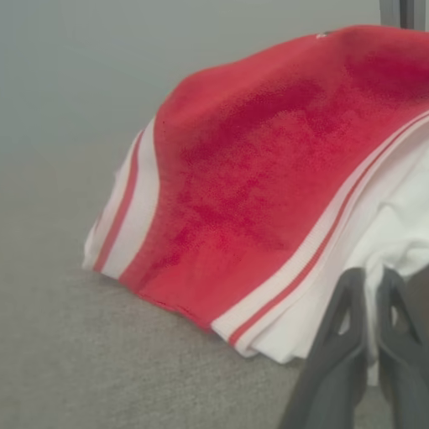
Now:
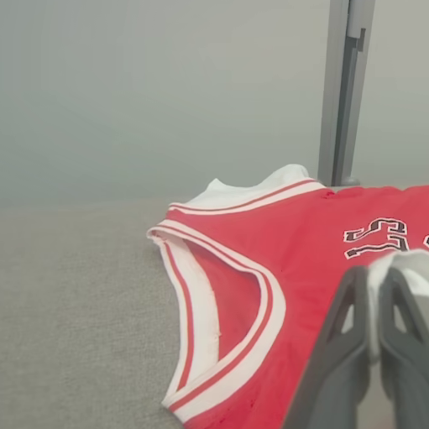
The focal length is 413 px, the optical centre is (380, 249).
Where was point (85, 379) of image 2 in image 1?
[45, 362]
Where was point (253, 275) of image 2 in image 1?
hidden
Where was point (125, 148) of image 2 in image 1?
[168, 74]
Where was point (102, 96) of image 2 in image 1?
[128, 17]
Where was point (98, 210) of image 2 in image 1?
[110, 140]
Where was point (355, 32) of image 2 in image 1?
out of view
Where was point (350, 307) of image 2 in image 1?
on the gripper
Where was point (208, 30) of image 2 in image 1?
out of view
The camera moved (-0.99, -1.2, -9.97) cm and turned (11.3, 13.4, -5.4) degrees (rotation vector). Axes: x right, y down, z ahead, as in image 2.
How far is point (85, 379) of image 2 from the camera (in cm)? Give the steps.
Match in image 1: (45, 362)
Lens distortion: too large to triangulate
Estimated depth ~ 20.8 cm
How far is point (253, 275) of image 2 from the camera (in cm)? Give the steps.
Match in image 1: hidden, so can't triangulate
Estimated depth ~ 29.2 cm
